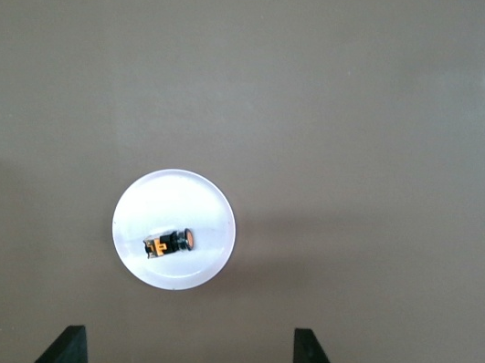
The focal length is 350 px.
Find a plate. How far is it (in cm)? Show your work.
Location: (169, 202)
Edges: (130, 186), (217, 272)
Size in pixels = sqrt((217 - 130)**2 + (272 - 186)**2) = 122 px
Real size ~ 18.5 cm
Distance = focal length * real size / size in pixels = 350 * 18.5 / 122 = 53.1 cm
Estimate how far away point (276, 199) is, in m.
0.542
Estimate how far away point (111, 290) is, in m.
0.564
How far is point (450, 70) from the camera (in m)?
0.513
